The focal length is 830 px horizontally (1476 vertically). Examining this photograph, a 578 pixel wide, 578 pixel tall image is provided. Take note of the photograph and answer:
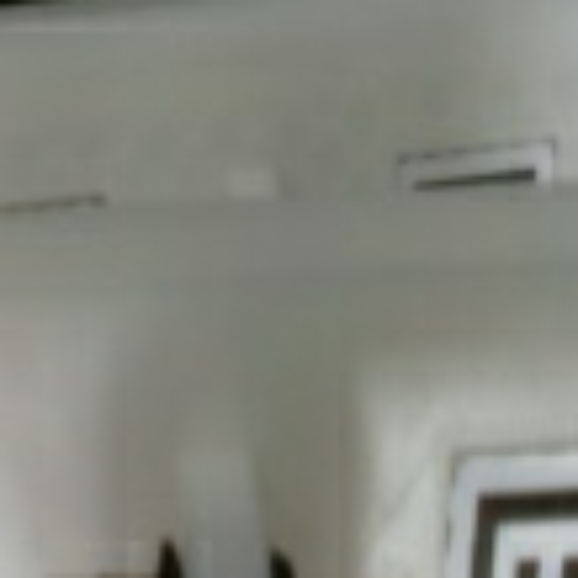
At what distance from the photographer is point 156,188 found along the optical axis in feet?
0.445

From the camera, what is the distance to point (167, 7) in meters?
0.133

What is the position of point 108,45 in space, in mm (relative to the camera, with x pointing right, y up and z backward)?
(-29, 22, -131)

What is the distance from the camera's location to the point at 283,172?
13.8 centimetres

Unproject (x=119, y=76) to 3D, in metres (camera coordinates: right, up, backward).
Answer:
(-0.027, 0.019, -0.132)

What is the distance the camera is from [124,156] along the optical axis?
0.134 m

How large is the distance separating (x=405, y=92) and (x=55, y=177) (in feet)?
0.190

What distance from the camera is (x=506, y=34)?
0.461 feet

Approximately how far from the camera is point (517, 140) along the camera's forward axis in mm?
144

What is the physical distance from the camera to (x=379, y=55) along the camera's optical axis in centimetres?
13.8

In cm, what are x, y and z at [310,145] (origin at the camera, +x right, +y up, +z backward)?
(0.3, 1.3, -13.8)

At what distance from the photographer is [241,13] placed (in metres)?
0.134

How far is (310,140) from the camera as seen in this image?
0.454 feet
